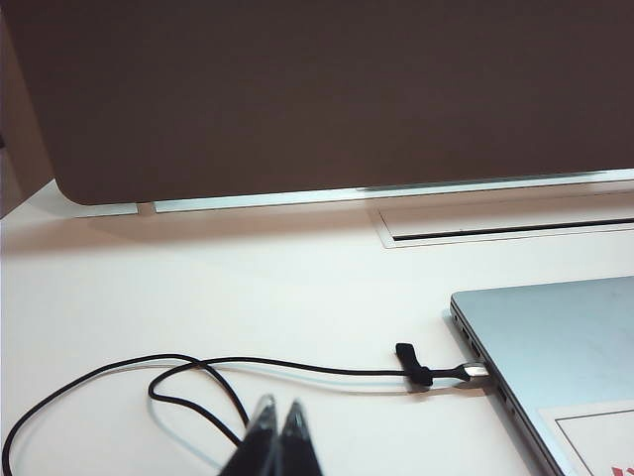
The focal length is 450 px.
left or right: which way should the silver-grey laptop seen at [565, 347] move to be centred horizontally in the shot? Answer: left
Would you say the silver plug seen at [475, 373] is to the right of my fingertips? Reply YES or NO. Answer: YES
